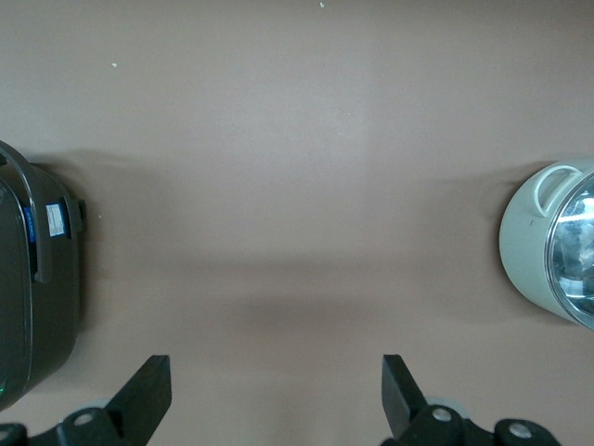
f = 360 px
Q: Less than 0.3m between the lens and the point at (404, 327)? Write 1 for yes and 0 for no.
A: 0
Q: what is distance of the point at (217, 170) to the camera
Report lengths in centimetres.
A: About 58.4cm.
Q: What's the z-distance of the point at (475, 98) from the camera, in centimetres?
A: About 56.1cm.
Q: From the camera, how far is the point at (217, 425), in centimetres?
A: About 64.2cm.
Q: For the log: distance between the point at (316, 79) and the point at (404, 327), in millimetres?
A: About 432mm.
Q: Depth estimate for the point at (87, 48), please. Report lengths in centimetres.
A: About 56.5cm.
